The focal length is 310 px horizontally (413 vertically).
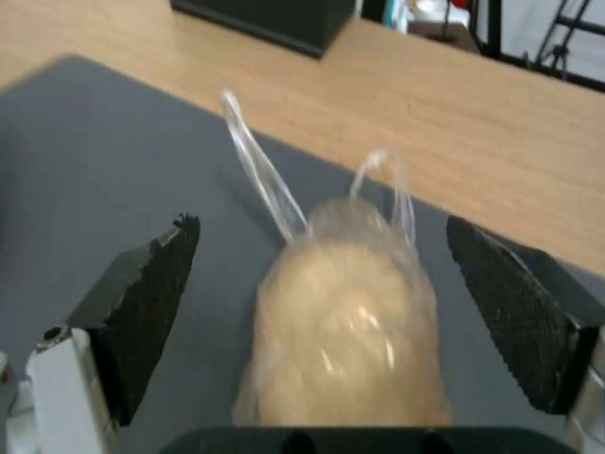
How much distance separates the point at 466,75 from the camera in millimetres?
313

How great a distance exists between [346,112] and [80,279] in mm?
204

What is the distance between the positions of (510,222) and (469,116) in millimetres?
98

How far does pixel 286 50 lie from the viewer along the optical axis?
0.315 meters

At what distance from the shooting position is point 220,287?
0.162m

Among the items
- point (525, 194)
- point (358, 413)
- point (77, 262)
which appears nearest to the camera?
point (358, 413)

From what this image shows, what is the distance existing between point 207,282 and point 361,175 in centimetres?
11.5

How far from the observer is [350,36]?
1.124ft

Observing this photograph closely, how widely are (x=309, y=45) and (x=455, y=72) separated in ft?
0.497

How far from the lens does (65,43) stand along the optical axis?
0.290 m

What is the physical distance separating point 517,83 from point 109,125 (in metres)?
0.375

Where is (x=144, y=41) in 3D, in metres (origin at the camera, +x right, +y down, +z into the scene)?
(-0.158, -0.135, 0.303)

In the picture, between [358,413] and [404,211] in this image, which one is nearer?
[358,413]

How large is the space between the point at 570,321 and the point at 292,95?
233 millimetres

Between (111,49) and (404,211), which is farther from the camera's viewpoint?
(111,49)

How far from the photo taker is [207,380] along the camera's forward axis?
13.7cm

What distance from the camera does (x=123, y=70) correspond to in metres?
0.270

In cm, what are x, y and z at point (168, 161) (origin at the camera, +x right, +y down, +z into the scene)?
(-9.2, -3.2, 21.0)

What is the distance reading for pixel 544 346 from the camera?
78 millimetres

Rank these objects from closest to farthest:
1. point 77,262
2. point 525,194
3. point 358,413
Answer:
point 358,413 < point 77,262 < point 525,194

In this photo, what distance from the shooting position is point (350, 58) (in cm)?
31.4

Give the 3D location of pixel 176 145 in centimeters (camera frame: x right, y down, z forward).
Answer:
(-9.1, -4.2, 22.0)

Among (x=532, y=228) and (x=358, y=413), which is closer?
(x=358, y=413)
